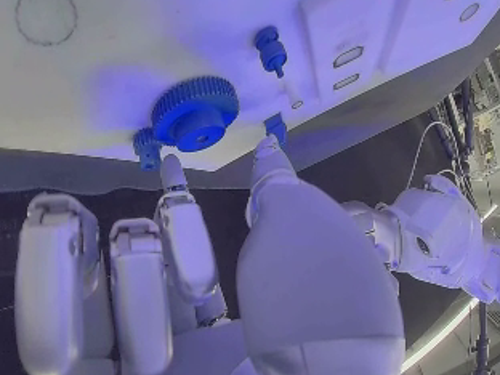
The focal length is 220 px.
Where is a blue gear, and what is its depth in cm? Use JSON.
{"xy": [193, 116], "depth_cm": 13.0}
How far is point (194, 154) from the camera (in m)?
0.237
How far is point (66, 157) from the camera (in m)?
0.137
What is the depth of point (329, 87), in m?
0.168
